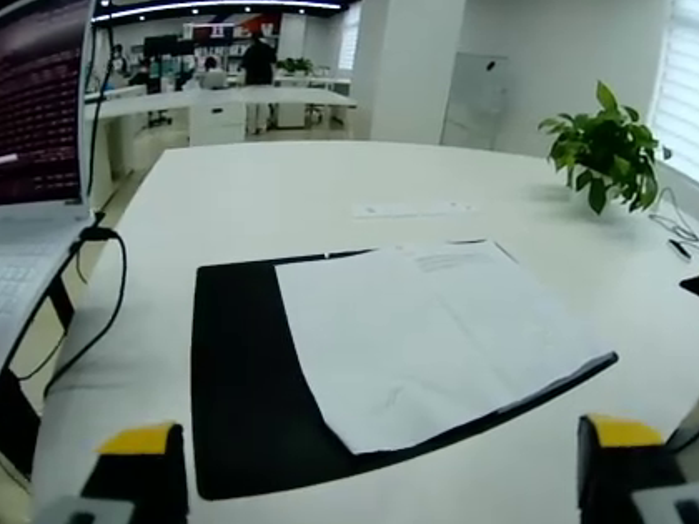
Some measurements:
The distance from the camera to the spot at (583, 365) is 0.3 metres.
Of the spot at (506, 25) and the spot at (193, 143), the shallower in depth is the spot at (193, 143).
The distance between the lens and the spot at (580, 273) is 0.5 metres.
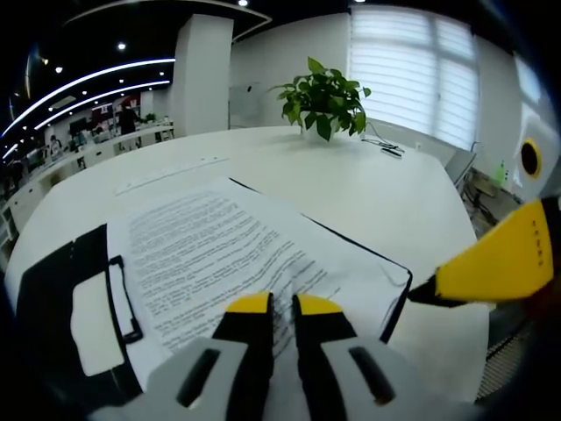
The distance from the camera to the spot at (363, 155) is 0.6 metres.
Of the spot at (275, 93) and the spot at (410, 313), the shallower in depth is the spot at (410, 313).
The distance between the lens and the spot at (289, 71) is 2.3 metres.
